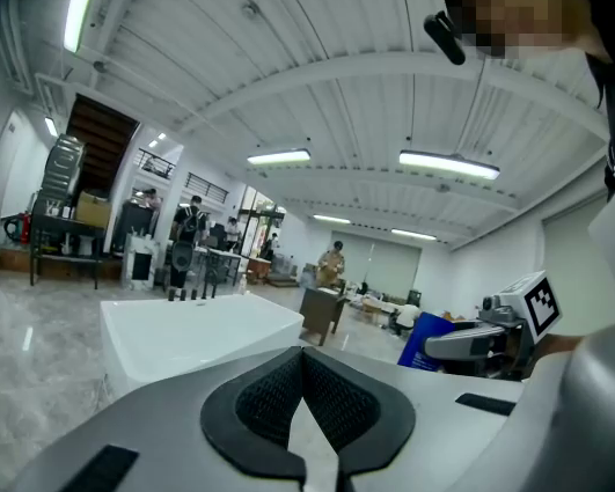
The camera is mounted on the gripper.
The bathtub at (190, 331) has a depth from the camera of eighty-one centimetres.
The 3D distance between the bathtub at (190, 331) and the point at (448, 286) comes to five hundred seventy-two centimetres.
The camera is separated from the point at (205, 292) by one hundred thirty-four centimetres.
